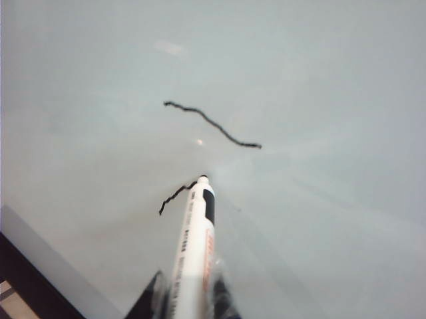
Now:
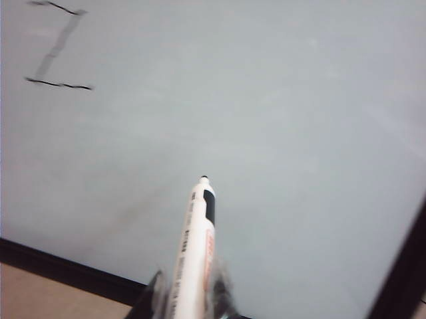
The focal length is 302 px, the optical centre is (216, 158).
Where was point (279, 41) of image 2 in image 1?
out of view
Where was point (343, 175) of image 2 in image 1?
out of view
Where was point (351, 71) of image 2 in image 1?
out of view
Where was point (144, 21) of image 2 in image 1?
[375, 204]
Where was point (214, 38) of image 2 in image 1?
out of view
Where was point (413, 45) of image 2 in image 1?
out of view
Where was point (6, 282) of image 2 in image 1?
out of view
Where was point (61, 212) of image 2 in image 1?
out of view
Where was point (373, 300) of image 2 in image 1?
out of view
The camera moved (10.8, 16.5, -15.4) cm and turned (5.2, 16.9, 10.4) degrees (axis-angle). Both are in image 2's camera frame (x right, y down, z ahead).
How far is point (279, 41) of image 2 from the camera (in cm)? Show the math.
Match in image 1: out of view, so can't triangulate
Depth by eye ≈ 28.3 cm
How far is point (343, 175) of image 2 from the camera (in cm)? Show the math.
Match in image 1: out of view, so can't triangulate
Depth by eye ≈ 30.4 cm
